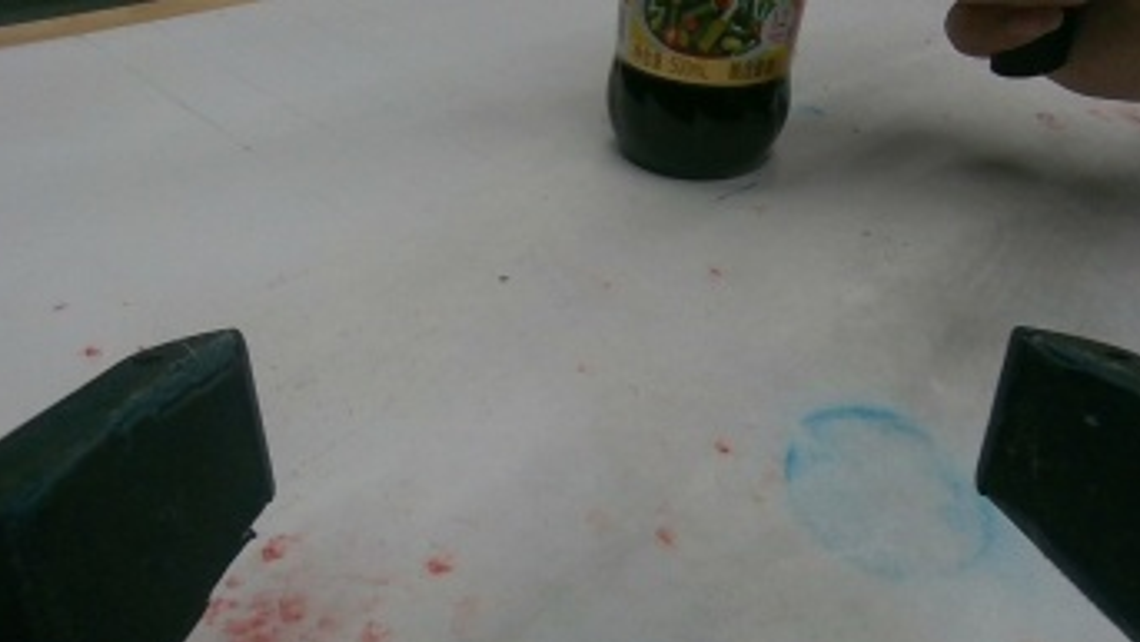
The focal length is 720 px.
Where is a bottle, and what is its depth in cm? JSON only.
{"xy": [699, 81], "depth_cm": 28.6}
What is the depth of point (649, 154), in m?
0.314
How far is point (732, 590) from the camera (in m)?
0.184
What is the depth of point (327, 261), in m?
0.255
